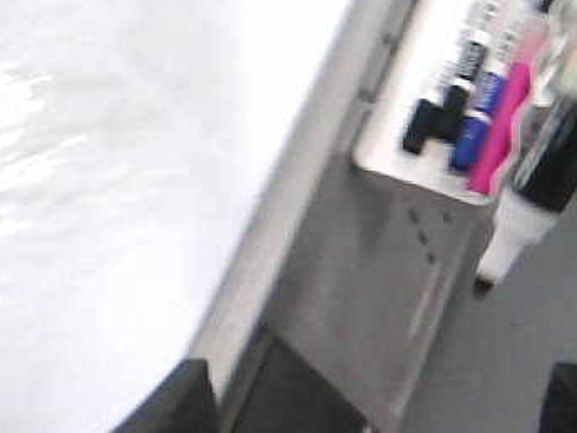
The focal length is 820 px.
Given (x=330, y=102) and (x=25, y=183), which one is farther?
(x=330, y=102)

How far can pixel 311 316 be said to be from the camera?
1.548 ft

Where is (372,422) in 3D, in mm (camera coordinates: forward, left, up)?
(631, -64, -156)

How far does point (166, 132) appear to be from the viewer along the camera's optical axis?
11.58 inches

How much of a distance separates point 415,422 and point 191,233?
86.1cm

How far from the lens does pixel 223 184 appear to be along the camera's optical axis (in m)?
0.304

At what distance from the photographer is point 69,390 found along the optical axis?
0.277 meters

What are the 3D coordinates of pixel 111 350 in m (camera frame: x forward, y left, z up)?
(0.284, 0.058, -0.044)

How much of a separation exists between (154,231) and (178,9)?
0.079 meters

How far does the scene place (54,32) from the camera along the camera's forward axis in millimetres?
277

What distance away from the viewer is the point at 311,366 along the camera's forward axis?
0.480 m

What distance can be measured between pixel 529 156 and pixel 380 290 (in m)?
0.407

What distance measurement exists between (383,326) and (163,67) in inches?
14.20

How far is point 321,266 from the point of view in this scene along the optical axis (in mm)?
469

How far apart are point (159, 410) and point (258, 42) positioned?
0.762ft

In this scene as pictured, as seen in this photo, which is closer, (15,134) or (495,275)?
(495,275)

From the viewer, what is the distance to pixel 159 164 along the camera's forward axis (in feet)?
0.961

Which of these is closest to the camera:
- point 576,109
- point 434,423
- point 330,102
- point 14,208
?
point 576,109

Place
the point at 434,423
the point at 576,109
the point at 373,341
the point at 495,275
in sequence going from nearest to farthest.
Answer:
the point at 576,109
the point at 495,275
the point at 373,341
the point at 434,423

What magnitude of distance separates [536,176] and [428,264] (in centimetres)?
51.4

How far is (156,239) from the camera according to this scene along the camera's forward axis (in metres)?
0.292

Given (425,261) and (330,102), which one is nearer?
(330,102)

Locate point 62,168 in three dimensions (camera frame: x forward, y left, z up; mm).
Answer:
(277, 72, 16)
